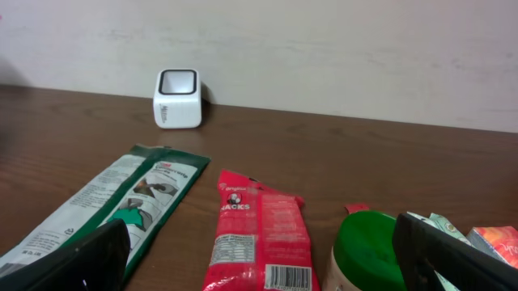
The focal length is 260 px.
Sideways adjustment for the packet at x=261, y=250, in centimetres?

Right by 0.4 cm.

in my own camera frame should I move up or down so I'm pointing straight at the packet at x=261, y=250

Down.

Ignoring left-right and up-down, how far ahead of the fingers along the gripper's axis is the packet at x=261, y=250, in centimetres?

Approximately 11.0 cm.

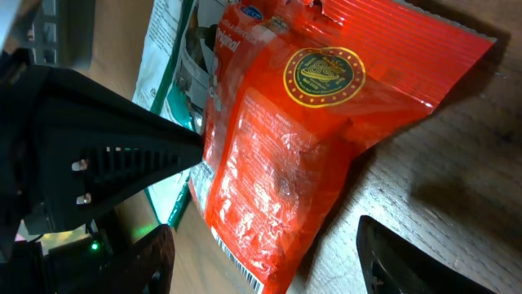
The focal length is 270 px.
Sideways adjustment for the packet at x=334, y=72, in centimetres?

Right by 2.7 cm.

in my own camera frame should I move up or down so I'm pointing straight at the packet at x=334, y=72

Up.

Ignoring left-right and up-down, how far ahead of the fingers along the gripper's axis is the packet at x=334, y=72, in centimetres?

Approximately 2.5 cm.

